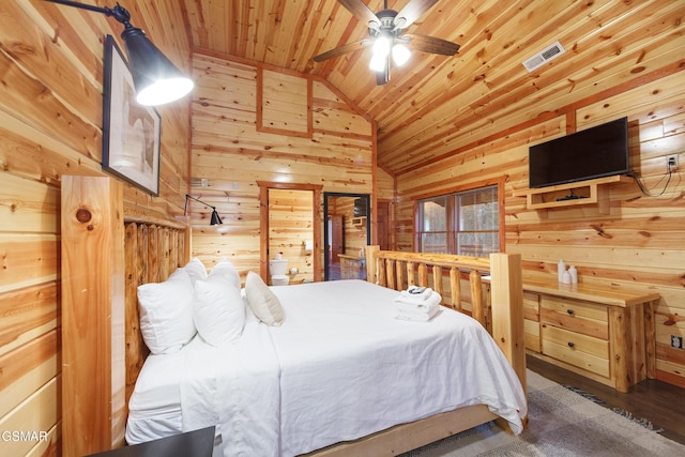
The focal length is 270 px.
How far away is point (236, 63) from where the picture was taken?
168 inches

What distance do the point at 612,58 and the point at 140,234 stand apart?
4.09m

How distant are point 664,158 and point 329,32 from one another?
12.5 feet

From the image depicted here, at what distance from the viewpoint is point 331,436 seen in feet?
4.27

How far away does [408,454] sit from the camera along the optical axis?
5.34ft

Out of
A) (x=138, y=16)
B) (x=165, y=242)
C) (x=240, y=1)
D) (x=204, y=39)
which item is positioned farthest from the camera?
(x=204, y=39)

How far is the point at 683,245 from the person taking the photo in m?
2.28

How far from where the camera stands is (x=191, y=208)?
3959mm

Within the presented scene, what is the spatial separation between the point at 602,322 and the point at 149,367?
3314mm

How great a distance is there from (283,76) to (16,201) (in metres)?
4.54

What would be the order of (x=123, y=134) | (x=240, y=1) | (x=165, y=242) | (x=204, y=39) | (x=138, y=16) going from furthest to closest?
(x=204, y=39)
(x=240, y=1)
(x=165, y=242)
(x=138, y=16)
(x=123, y=134)

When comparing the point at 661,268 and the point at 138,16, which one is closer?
the point at 138,16

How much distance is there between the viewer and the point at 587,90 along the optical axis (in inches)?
113

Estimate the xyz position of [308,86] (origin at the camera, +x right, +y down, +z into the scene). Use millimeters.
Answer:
(-578, -2441, 4672)

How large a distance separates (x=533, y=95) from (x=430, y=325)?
127 inches

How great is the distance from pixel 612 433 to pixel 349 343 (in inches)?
75.0

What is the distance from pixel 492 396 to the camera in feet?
5.21

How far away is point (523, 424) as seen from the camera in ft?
5.85

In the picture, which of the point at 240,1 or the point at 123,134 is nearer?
the point at 123,134

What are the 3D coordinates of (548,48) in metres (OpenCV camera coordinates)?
(2.06, -1.79, 2.72)

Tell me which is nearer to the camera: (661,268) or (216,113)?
(661,268)

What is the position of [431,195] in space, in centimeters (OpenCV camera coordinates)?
(170, -63, 518)

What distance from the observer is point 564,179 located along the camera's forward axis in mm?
2980
